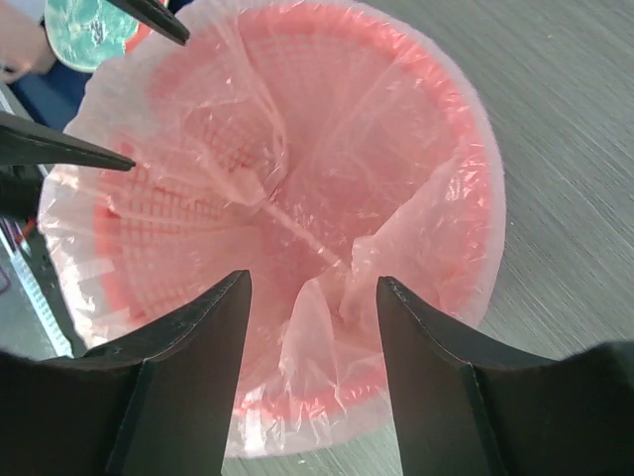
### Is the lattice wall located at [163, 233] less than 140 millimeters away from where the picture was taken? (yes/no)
No.

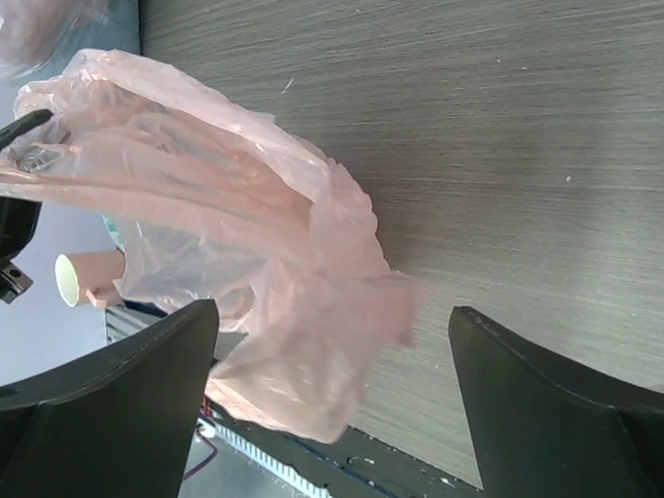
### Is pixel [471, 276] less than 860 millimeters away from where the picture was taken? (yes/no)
Yes.

